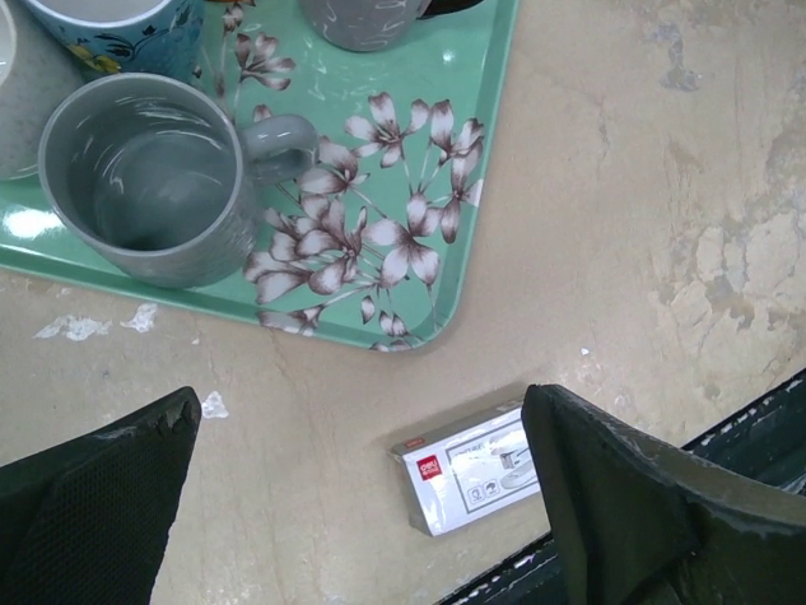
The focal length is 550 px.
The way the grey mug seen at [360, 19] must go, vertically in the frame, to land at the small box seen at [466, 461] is down.
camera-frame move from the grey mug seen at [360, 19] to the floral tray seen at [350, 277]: 0.8 cm left, 15.5 cm down and 2.4 cm forward
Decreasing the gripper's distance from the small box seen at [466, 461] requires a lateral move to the right.
